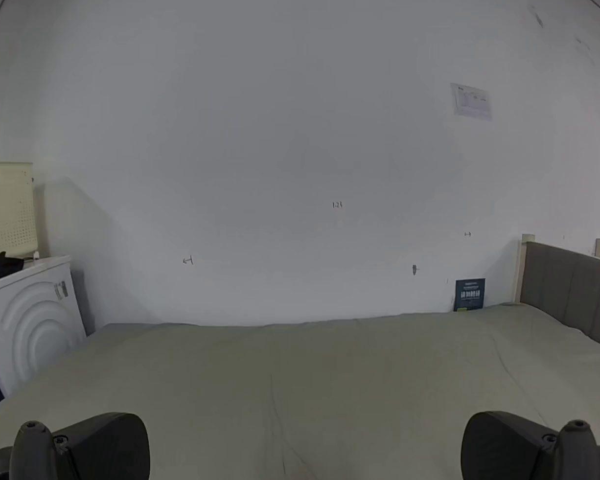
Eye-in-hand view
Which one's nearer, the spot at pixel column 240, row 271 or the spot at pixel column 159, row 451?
The spot at pixel column 159, row 451 sits closer.

